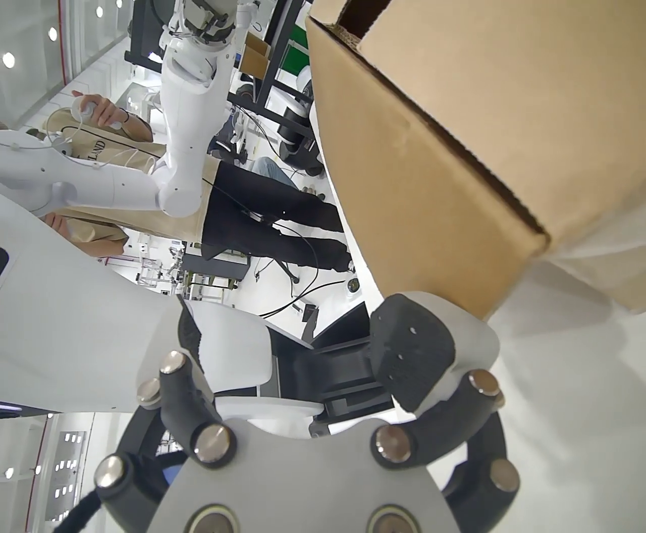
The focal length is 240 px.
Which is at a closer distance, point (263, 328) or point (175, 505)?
point (175, 505)

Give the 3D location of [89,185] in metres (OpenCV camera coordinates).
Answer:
(-0.429, -0.161, 0.439)

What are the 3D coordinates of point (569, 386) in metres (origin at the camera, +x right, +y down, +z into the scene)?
(0.154, 0.070, 0.136)

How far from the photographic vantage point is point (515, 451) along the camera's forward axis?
15.4 cm

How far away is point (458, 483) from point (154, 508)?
80mm

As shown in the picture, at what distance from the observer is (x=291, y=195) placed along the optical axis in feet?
3.74

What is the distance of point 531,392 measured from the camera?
15.3 cm

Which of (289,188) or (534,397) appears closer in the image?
(534,397)

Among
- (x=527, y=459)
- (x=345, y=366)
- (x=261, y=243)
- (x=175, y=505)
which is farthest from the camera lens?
(x=261, y=243)

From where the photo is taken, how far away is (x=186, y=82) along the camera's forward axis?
38.5cm

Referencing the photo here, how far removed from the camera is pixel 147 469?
68 millimetres

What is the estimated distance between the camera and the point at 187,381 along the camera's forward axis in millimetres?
75

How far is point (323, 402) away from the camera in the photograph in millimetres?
710

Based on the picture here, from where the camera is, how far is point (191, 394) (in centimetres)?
7.2

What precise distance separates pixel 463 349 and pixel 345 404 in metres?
0.71

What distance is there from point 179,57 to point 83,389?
506 millimetres

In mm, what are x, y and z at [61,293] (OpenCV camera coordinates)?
(-320, 28, 293)

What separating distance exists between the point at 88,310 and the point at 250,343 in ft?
0.87

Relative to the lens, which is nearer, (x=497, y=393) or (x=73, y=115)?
(x=497, y=393)

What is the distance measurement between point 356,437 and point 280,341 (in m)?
0.65

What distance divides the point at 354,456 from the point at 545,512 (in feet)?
0.60

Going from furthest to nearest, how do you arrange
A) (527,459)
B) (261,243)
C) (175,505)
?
(261,243) → (527,459) → (175,505)

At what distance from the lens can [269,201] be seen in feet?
3.60
